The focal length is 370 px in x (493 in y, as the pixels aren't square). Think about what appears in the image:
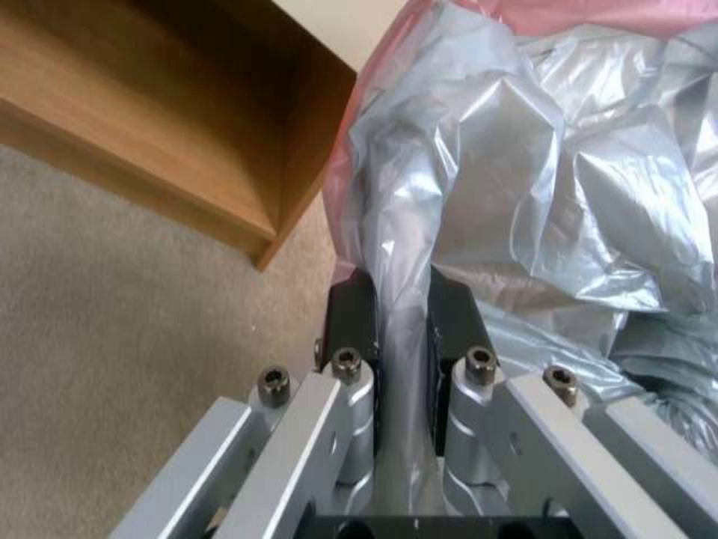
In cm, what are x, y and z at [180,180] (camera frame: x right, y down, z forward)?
(-20.7, -8.1, 42.1)

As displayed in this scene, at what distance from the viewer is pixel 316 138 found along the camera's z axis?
0.450 meters

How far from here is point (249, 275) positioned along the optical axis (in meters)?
0.512

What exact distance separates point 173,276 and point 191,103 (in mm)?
171

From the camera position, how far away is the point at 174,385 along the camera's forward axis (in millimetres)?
401

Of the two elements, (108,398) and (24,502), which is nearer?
(24,502)

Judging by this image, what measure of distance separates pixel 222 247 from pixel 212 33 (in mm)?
249

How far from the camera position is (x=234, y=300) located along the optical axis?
0.482 m

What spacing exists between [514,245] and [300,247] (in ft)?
1.517

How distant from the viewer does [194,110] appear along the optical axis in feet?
1.539

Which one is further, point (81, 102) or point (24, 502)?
point (81, 102)

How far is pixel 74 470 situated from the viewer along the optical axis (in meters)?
0.322

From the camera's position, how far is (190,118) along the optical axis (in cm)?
45.9

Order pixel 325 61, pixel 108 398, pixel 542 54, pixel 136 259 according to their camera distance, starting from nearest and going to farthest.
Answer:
pixel 542 54 < pixel 108 398 < pixel 136 259 < pixel 325 61

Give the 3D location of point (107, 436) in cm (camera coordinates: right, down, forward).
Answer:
(-24.1, 11.8, 34.6)

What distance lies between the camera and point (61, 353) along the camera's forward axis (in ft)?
1.144

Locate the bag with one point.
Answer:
(560, 186)

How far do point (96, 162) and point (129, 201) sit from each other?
0.051 meters
